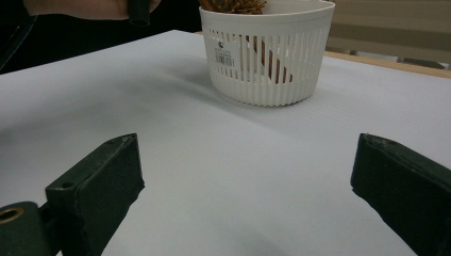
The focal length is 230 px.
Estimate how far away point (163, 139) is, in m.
0.237
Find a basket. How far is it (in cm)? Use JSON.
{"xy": [265, 48], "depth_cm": 23.2}
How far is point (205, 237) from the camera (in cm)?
14.8
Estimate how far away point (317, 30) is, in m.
0.232
